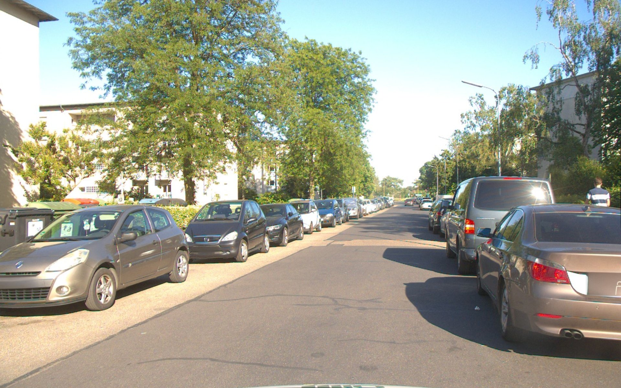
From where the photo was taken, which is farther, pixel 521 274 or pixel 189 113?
pixel 189 113

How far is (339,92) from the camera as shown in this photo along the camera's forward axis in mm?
66948

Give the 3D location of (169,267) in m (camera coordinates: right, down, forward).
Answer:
(-2.70, 1.34, 9.63)

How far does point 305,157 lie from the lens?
6948cm

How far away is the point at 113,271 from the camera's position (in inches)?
313

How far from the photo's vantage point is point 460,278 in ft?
33.0

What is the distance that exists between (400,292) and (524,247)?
3.30 metres

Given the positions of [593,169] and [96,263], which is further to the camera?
[593,169]

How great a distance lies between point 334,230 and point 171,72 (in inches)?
442

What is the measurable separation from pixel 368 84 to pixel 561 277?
2545 inches

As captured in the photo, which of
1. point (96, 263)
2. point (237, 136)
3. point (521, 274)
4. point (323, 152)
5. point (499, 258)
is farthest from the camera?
point (323, 152)

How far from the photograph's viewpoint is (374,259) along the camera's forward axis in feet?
43.1

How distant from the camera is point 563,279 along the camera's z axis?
190 inches

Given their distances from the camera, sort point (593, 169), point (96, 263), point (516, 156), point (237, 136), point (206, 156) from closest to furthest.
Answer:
point (96, 263) < point (593, 169) < point (206, 156) < point (237, 136) < point (516, 156)

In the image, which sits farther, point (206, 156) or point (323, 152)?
point (323, 152)

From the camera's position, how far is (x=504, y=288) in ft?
20.2

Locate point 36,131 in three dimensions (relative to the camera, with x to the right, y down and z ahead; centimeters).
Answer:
(-1686, -340, 3149)

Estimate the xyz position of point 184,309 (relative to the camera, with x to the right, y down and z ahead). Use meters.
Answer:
(-1.88, 1.63, 7.51)

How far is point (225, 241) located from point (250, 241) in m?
0.87

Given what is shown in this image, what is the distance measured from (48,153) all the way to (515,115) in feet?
93.6

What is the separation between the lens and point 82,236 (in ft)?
31.0

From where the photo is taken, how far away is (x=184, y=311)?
744 centimetres

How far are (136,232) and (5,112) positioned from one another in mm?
28451
